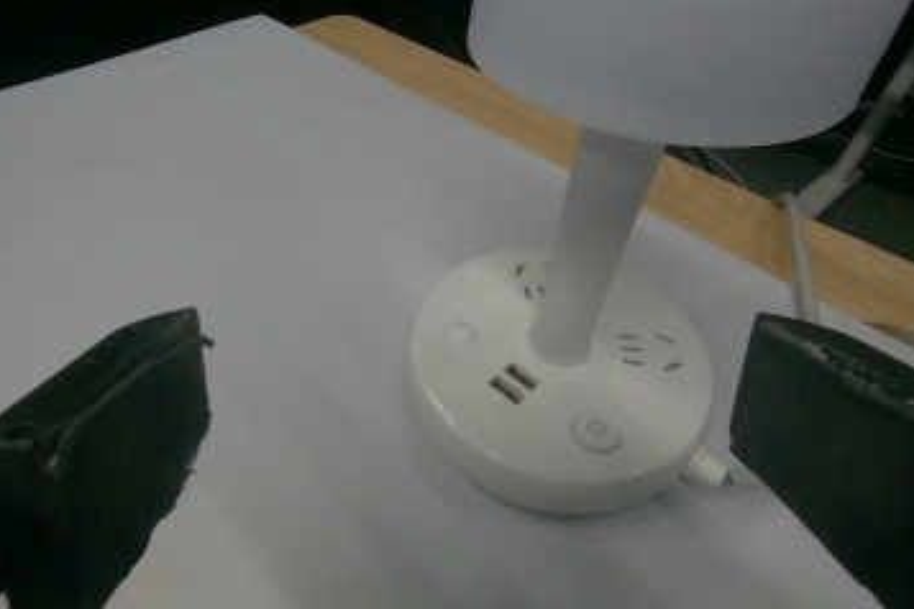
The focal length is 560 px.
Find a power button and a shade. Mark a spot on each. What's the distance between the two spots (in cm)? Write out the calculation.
Power button: at (597, 436), depth ≈ 18.7 cm
Shade: at (718, 70), depth ≈ 9.6 cm
Difference across the image ≈ 8.6 cm
Depth difference = 18.7 − 9.6 = 9.1 cm
Total distance = √(difference across the image² + depth difference²) = √(8.6² + 9.1²) = 12.5 cm
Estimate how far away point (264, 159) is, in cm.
35.5
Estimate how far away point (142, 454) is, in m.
0.070
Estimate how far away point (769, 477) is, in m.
0.080
